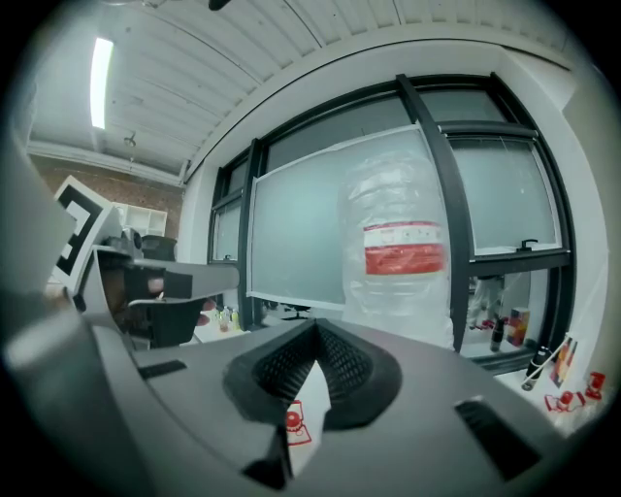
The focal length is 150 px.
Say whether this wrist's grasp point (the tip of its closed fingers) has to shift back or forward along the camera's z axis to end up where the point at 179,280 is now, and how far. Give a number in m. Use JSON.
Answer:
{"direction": "back", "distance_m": 0.022}

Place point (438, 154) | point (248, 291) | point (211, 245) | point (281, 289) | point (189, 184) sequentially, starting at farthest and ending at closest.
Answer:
point (189, 184)
point (211, 245)
point (248, 291)
point (281, 289)
point (438, 154)

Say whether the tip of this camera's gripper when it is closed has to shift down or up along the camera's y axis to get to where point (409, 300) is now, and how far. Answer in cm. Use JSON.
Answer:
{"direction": "down", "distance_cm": 4.2}

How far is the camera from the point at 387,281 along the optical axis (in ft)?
0.81

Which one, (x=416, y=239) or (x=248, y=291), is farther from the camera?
(x=248, y=291)

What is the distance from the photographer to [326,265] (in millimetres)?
983

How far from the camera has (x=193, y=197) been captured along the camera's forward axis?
5.856 ft

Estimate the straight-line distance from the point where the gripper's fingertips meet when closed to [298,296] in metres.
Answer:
1.04

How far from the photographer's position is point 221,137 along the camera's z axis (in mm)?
1462

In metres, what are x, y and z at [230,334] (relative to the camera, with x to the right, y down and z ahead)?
(-0.818, 0.833, 1.183)

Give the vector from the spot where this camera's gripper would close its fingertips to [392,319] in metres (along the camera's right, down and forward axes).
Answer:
(0.154, 0.083, 0.138)

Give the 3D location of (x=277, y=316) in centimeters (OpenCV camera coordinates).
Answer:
(-34.5, 63.8, 126.9)

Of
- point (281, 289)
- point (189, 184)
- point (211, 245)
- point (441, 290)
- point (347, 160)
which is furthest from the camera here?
point (189, 184)

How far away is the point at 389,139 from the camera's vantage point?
2.624 feet

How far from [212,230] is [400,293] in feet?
7.58

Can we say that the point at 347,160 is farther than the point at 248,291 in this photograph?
No

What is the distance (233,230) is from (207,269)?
1.77m

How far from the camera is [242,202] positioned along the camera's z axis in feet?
4.62

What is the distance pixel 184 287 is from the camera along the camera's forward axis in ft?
0.28

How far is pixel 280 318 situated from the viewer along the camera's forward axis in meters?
1.25

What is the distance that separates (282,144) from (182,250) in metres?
2.14

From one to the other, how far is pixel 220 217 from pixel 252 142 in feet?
3.61

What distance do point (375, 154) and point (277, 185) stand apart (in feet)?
2.89

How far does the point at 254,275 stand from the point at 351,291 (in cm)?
126.4

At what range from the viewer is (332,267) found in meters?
0.96

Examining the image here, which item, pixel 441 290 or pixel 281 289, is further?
pixel 281 289

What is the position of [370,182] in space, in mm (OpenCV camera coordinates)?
(111, -133, 272)
